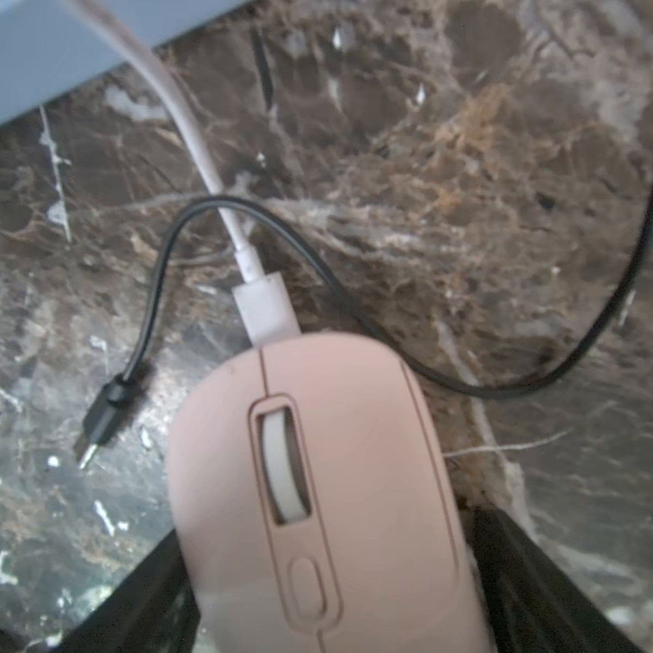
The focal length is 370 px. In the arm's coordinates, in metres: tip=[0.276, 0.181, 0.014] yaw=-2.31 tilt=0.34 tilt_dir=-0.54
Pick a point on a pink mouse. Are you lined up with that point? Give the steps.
Pink mouse: pixel (319, 498)
Spot straight below the gripper: (344, 532)
Gap right in the image ≈ -0.003 m
Gap up in the image ≈ 0.023 m
Image right, in the arm's axes = (cos(yaw), sin(yaw)) = (cos(-2.31), sin(-2.31)) = (-0.674, -0.739)
Image up, in the arm's axes = (-sin(yaw), cos(yaw)) = (0.739, -0.674)
Move = gap right × image right + gap up × image up = -0.003 × (-0.674, -0.739) + 0.023 × (0.739, -0.674) = (0.019, -0.013) m
New position = tip + move = (0.276, 0.181) + (0.019, -0.013) = (0.295, 0.168) m
Length of the move = √(0.019² + (-0.013)²) = 0.023 m
Lined up (within 0.02 m)? 0.023 ≥ 0.02, so no
